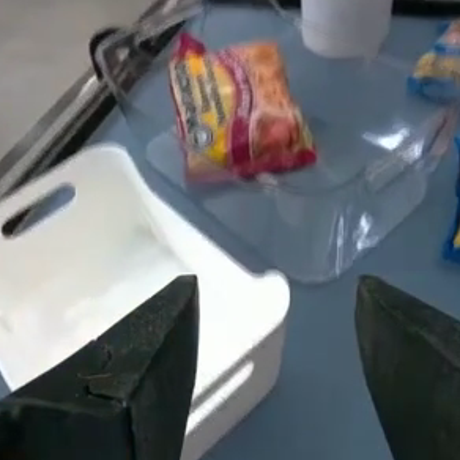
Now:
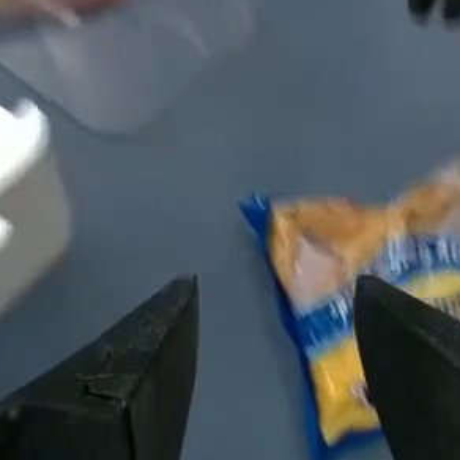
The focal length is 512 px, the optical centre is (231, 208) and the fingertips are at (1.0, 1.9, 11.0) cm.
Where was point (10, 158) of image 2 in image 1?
[270, 320]
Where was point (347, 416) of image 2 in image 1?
out of view
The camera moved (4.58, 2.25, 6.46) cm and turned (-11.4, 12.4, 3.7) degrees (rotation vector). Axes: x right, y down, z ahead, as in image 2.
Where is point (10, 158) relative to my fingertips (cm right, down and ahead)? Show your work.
Same point in image 1: (270, 320)
Lens distortion: small
Corrected for the turn = (270, 320) rotated by (11.4, -12.4, -3.7) degrees = (163, 217)
Parallax in x = 163 - 10 = 153 px
Pixels from centre = 163 - 231 = -68 px
Depth = (focal length * move right - pixels from centre * move ahead) / parallax = (512 * 4.58 - (-68) * 6.46) / 153 = (2344.96 - (-439.28)) / 153 = 2784.24 / 153 = 18.2 cm
Right of the camera = (x - centre x) * depth / focal length = (10 - 231) * 18.2 / 512 = -7.9 cm
Down from the camera = (y - centre y) * depth / focal length = (158 - 208) * 18.2 / 512 = -1.8 cm
Offset = (right, down, depth) - fingertips = (-7.9, -1.8, 18.2) - (1.0, 1.9, 11.0) = (-8.9, -3.7, 7.2) cm
Would the fingertips close on that exact spot? no
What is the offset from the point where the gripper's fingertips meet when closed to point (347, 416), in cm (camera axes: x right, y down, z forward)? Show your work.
Same point in image 1: out of view, so can't triangulate
Depth ~ 19.8 cm
Right of the camera = (x - centre x) * depth / focal length = (347 - 231) * 19.8 / 512 = 4.5 cm
Down from the camera = (y - centre y) * depth / focal length = (416 - 208) * 19.8 / 512 = 8.0 cm
Offset = (right, down, depth) - fingertips = (4.5, 8.0, 19.8) - (1.0, 1.9, 11.0) = (3.5, 6.1, 8.8) cm
Would the fingertips close on that exact spot? no
